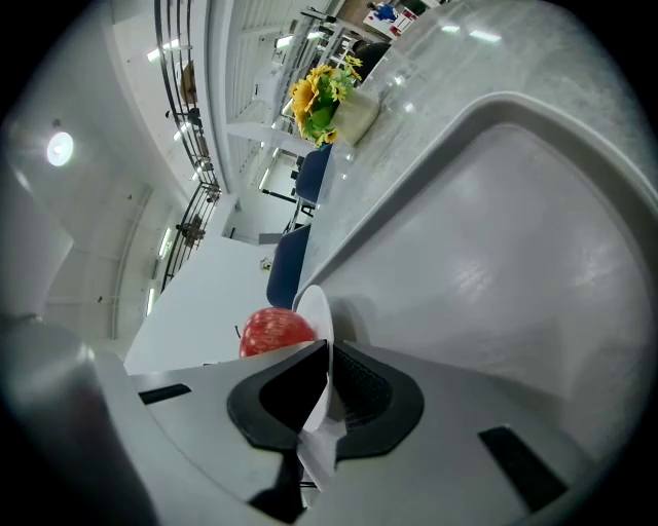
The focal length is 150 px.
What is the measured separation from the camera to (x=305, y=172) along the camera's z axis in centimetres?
65.0

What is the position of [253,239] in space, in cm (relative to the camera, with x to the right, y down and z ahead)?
(-252.8, -91.9, 479.8)

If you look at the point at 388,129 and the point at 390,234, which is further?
the point at 388,129

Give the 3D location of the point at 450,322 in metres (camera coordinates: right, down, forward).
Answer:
(0.060, 0.027, 0.064)

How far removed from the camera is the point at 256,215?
16.409 feet

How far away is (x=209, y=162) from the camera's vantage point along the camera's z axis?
2953 mm

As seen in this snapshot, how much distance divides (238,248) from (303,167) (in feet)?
8.215

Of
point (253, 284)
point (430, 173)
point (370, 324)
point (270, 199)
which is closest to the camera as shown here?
point (430, 173)

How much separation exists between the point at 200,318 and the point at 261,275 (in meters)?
1.319

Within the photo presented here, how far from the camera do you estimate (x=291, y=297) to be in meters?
0.540

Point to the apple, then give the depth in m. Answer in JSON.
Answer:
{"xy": [276, 332], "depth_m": 0.132}

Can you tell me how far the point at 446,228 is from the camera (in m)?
0.077

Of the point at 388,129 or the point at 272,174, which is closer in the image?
the point at 388,129

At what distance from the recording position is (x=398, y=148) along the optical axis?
6.09 inches

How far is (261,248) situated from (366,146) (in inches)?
114.60

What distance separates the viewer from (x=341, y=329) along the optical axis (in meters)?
0.152

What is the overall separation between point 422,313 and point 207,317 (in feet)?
10.178

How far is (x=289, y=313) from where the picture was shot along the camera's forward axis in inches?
6.06
